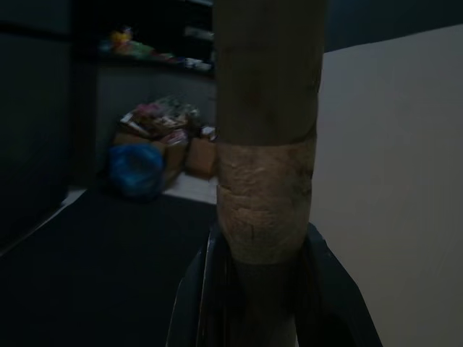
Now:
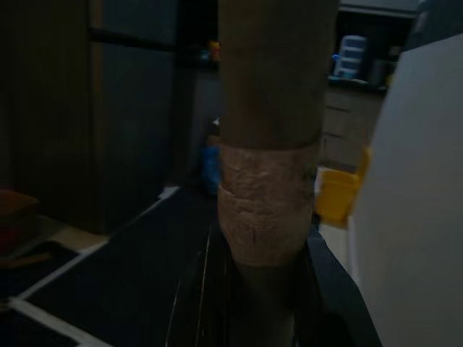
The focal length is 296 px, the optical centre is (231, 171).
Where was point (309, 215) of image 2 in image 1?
on the gripper
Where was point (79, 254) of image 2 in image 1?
out of view
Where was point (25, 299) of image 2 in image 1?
out of view
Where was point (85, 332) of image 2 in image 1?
out of view
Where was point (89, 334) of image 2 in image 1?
out of view
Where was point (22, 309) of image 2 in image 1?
out of view
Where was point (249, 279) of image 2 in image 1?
on the gripper
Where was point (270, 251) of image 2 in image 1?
on the gripper
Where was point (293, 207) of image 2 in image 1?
on the gripper
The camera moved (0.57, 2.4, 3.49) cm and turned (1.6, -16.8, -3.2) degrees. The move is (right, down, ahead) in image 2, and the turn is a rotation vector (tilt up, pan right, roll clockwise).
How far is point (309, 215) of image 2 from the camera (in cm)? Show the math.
Same point in image 1: it moves with the camera, so can't triangulate
Estimated depth ≈ 7.2 cm
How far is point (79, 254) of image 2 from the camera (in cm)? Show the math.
Same point in image 1: out of view, so can't triangulate
Estimated depth ≈ 121.6 cm
